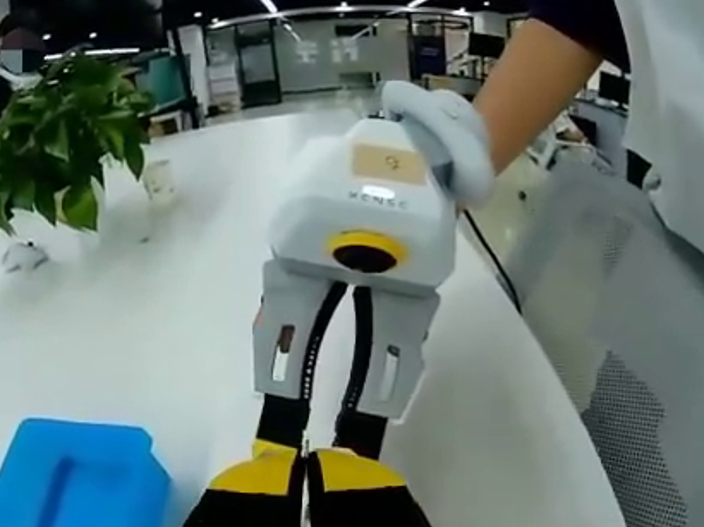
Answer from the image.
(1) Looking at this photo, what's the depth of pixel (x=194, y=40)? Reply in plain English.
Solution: The camera is 526.8 cm from pixel (x=194, y=40).
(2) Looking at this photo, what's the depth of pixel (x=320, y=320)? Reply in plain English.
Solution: The camera is 17.1 cm from pixel (x=320, y=320).
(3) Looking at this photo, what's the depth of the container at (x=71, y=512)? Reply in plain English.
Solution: The camera is 15.5 cm from the container at (x=71, y=512).
